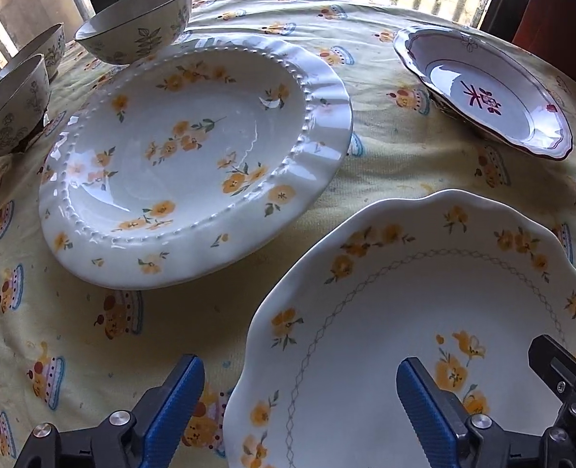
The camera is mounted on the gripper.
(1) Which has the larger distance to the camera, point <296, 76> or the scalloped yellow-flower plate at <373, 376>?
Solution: point <296, 76>
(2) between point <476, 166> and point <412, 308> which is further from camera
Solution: point <476, 166>
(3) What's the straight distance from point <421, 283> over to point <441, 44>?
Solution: 9.7 inches
